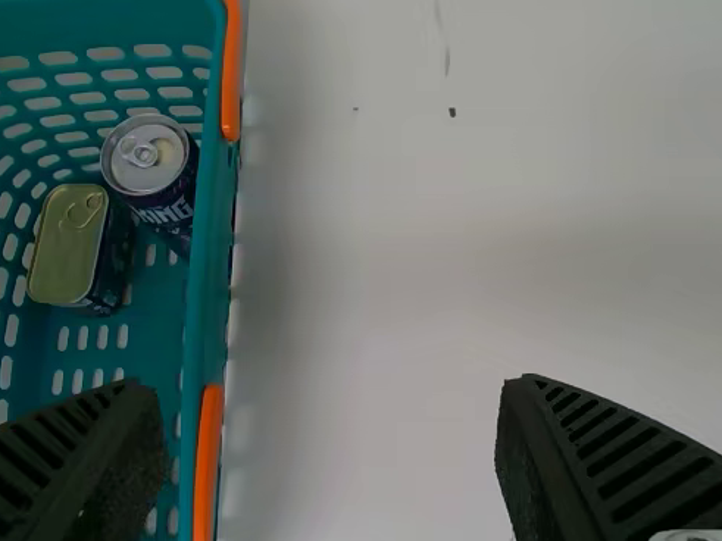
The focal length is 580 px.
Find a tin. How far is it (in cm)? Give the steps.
Pixel: (68, 244)
Endpoints: (71, 306), (96, 183)
Apparent span = √((96 − 71)² + (306 − 183)²) = 126 px
Physical span ≈ 10.2 cm
Distance from the camera = focal length × physical span ÷ apparent span = 580 × 10.2 ÷ 126 = 47.0 cm
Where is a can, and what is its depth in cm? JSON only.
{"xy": [149, 156], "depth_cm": 33.6}
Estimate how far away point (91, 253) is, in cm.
44.0
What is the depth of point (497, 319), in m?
0.31
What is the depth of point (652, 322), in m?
0.30
